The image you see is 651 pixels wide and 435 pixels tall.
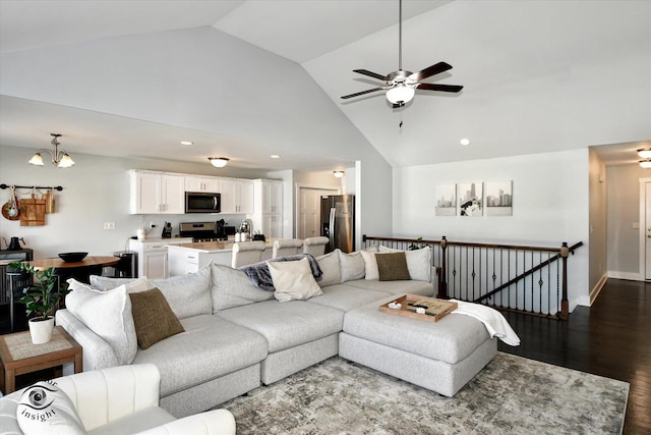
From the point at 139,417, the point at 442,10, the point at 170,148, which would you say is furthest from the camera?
the point at 170,148

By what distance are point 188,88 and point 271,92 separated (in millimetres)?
1271

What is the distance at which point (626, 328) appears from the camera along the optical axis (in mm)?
4469

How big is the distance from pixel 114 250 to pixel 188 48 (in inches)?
162

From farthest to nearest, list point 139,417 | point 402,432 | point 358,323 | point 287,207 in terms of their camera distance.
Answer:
point 287,207
point 358,323
point 402,432
point 139,417

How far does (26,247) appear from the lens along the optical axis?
5566mm

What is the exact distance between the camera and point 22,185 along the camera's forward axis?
555 centimetres

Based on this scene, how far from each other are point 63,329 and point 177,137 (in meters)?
2.94

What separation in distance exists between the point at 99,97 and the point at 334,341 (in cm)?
336

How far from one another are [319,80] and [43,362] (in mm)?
5022

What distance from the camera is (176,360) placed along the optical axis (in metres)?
2.37

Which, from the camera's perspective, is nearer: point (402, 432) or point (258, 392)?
point (402, 432)

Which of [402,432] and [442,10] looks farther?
[442,10]

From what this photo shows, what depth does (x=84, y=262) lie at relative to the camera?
4.42m

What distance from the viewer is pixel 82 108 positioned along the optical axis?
354cm

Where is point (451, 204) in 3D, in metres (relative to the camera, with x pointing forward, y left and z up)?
(7.09, -2.46, 0.26)

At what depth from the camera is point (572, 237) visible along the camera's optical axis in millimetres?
5742

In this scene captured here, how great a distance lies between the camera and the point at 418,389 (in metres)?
2.90

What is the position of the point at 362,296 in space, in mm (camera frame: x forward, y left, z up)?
(3982, -409, -873)

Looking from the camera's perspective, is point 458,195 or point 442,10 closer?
point 442,10

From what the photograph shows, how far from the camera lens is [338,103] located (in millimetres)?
6262

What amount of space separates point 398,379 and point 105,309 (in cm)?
231

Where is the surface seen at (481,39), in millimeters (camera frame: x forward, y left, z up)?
(4215, -1818, 2073)
